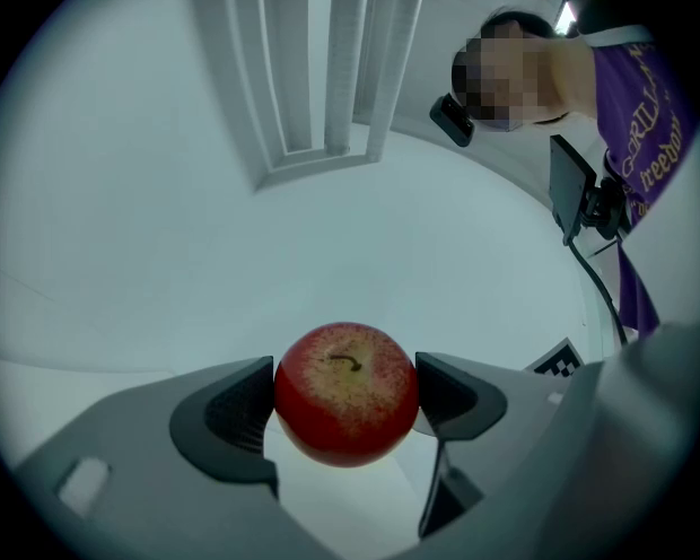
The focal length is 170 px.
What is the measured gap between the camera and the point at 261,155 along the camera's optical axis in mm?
614

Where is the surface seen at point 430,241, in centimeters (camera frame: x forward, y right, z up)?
(64.3, 32.8, 15.8)

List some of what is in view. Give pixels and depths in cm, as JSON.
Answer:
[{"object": "apple", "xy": [348, 391], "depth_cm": 5.7}]

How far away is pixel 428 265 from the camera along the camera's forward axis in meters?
0.602

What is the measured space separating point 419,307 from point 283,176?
0.836 m

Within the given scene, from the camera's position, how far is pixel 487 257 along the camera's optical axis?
642 millimetres

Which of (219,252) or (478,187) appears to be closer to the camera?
(219,252)

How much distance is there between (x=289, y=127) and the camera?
0.695m

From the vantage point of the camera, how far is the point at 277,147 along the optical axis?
2.283 ft

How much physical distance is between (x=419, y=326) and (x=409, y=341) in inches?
2.35

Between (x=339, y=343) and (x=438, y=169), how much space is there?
1171 mm

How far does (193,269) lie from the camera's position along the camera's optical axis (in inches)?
18.26

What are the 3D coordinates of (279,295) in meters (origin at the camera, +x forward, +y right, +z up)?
(0.523, -0.226, -0.049)

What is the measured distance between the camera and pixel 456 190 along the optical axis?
2.595 feet

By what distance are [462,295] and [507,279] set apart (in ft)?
1.004

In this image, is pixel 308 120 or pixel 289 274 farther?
pixel 308 120

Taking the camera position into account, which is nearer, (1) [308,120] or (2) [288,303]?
(2) [288,303]

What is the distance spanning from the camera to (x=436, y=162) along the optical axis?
88.4 centimetres
